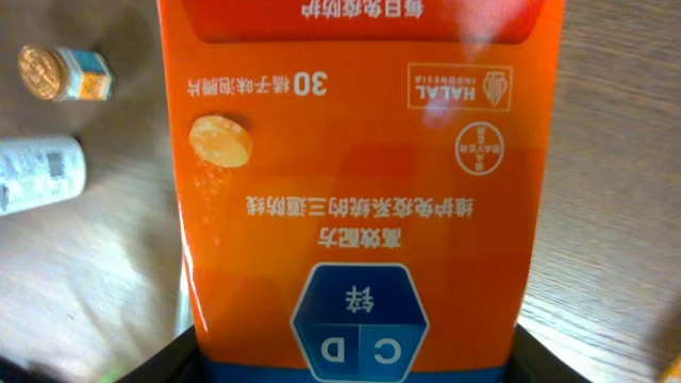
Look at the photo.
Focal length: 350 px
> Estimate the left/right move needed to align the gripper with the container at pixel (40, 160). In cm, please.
left 27.1
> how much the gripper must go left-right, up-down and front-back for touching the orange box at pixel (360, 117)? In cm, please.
right 0.4 / up 5.9 / back 1.6
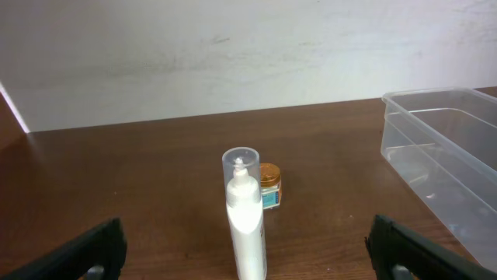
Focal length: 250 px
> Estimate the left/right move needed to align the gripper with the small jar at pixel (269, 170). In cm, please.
right 2.6
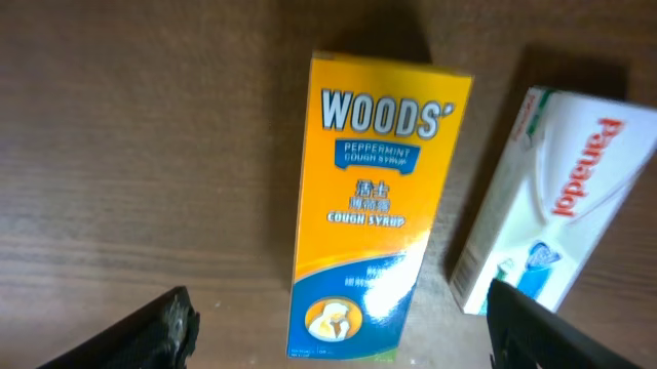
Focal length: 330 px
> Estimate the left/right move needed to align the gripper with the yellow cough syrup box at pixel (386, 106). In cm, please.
right 2.1
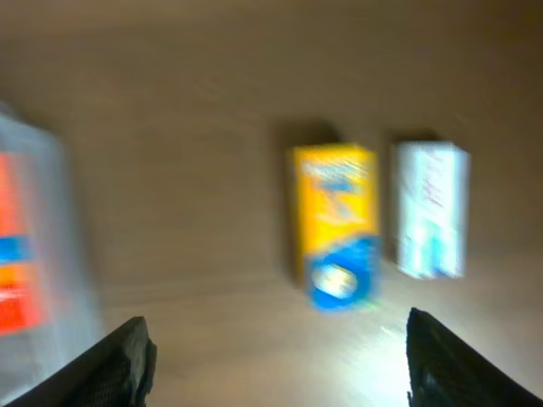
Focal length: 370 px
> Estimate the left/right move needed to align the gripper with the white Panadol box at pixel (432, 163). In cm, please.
right 15.5
